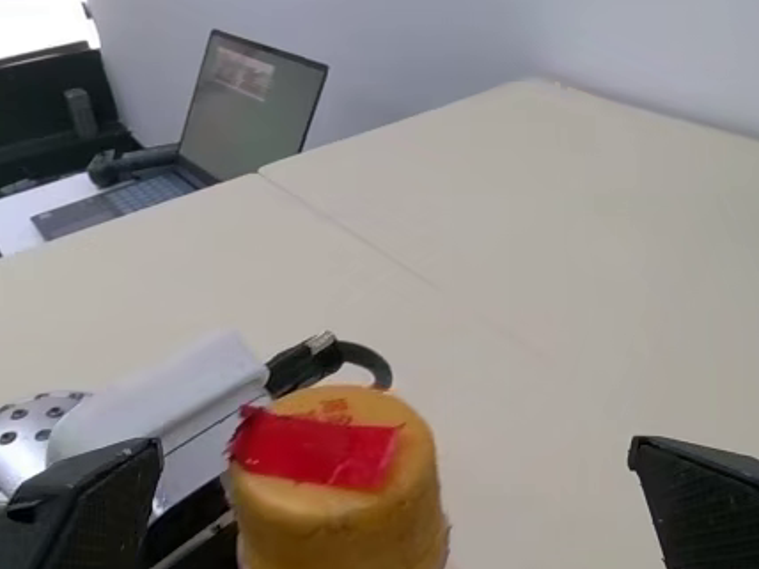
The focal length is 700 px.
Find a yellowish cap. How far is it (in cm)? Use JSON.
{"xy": [327, 550], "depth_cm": 8.5}
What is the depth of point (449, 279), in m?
0.540
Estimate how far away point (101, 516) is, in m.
0.081
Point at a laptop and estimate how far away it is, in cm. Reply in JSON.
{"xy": [256, 94], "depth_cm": 103.6}
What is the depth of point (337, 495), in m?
0.085
